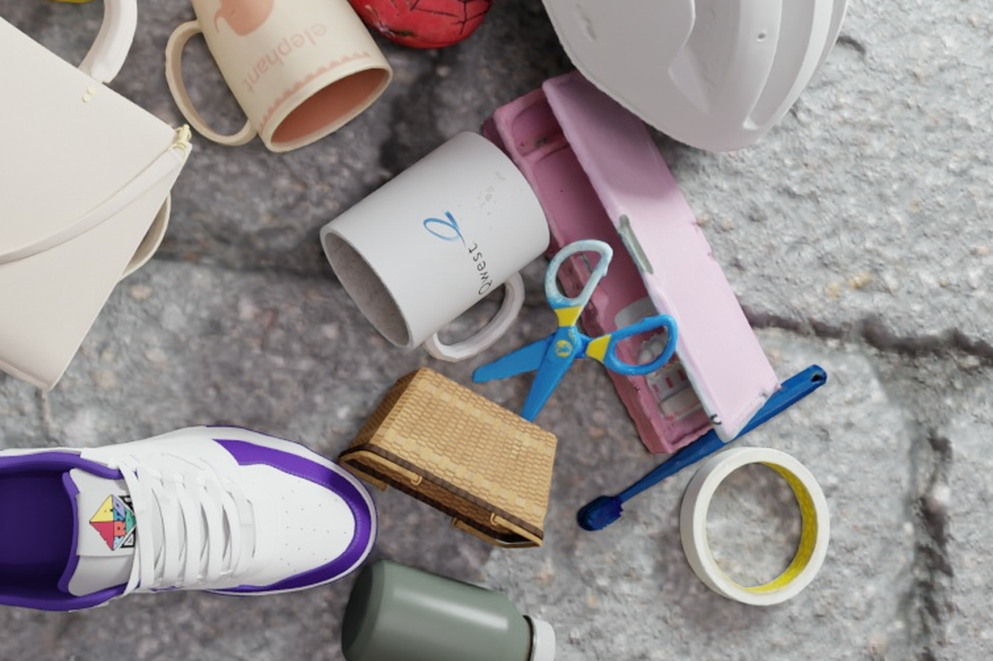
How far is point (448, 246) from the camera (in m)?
0.64
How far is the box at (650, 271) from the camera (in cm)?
70.9
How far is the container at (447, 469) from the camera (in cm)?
67.2
